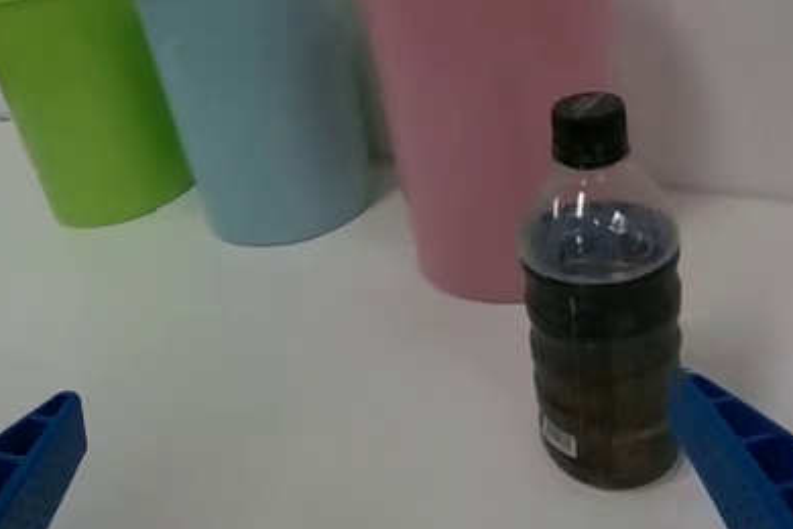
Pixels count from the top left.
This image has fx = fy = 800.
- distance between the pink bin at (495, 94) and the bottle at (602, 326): 0.173 meters
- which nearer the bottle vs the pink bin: The bottle
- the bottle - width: 0.065 meters
